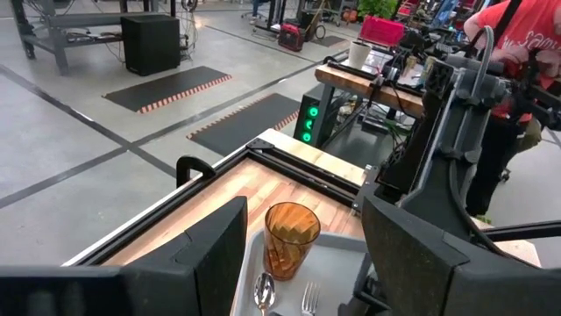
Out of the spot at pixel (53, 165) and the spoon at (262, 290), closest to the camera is the spoon at (262, 290).
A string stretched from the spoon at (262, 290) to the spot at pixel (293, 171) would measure 0.33 metres.
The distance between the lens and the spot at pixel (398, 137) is 2.74 metres.
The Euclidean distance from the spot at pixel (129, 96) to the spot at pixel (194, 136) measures 0.96 metres.
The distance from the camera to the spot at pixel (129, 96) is 2.81 metres.
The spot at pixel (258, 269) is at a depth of 0.50 metres.
